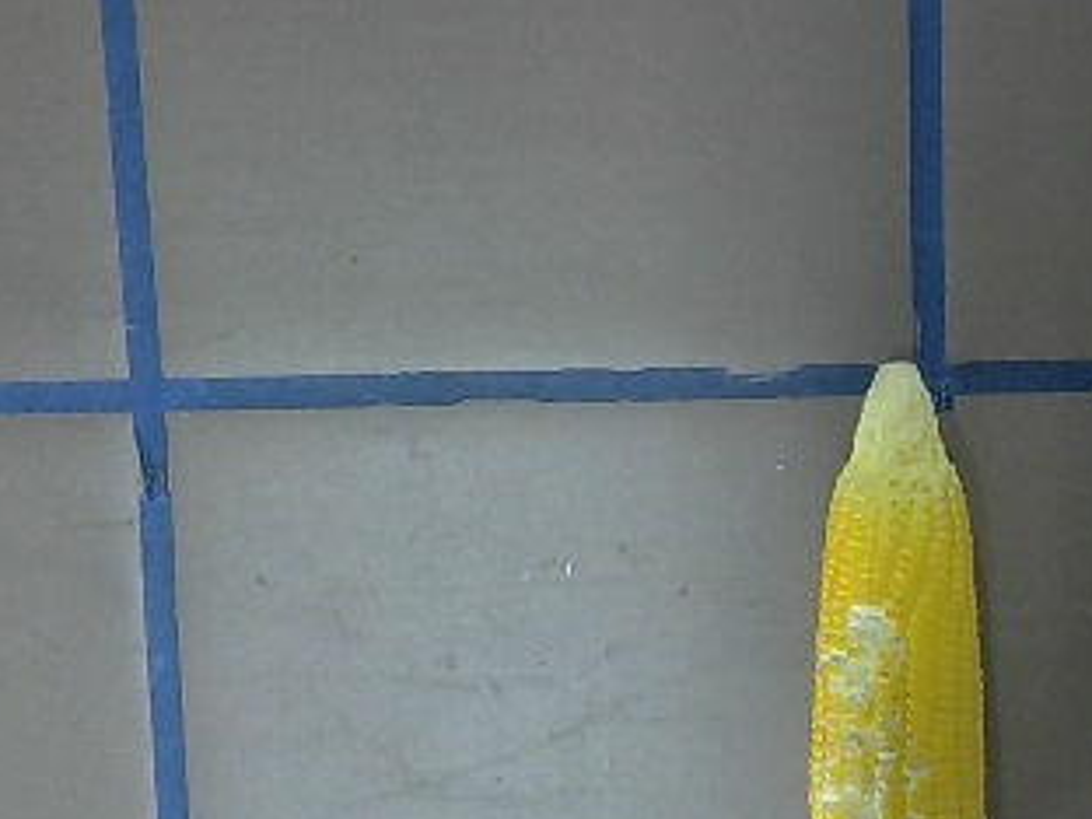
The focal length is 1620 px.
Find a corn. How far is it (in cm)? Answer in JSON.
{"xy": [901, 638], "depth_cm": 47.6}
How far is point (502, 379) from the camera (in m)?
0.489
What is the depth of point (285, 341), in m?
0.487
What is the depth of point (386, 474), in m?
0.493
